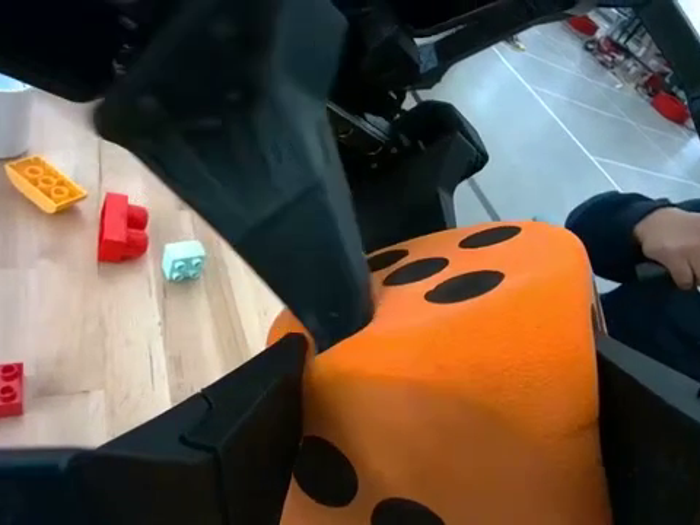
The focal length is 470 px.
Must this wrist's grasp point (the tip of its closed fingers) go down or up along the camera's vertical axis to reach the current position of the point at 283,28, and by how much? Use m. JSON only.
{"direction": "up", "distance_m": 0.059}

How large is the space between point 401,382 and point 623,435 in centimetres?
3.8

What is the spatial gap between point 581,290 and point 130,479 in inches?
2.99

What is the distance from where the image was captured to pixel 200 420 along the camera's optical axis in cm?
6.8

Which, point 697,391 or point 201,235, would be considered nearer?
point 697,391

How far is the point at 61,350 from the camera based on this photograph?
0.38 m

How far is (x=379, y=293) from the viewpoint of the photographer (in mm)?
103

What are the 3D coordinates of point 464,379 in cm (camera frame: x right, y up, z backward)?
(1.9, -1.9, -7.7)

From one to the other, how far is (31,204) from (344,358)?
1.572ft

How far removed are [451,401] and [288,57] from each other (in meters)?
0.06

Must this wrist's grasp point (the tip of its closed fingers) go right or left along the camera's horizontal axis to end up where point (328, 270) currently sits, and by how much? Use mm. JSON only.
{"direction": "left", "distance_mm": 23}

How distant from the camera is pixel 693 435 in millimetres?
58

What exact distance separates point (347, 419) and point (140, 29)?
0.08m

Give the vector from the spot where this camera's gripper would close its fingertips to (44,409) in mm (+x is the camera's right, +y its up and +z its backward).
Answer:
(-236, -85, -244)

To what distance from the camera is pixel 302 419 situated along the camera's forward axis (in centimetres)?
9.5

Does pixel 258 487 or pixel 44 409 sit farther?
pixel 44 409

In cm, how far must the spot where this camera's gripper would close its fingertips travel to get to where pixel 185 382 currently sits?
34.3

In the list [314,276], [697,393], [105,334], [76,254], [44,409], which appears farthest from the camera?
[76,254]

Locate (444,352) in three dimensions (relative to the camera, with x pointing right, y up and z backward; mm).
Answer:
(16, -15, -79)

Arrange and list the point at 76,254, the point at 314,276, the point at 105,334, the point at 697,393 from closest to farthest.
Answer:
1. the point at 697,393
2. the point at 314,276
3. the point at 105,334
4. the point at 76,254

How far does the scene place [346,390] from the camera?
8.6 centimetres

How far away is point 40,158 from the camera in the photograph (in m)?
0.48

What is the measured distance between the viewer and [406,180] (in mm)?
157

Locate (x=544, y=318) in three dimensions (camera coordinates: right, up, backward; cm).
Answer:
(3.4, -1.0, -8.0)

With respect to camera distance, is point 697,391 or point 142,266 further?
point 142,266

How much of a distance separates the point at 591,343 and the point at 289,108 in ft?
0.22

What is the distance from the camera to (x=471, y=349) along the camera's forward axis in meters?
0.08
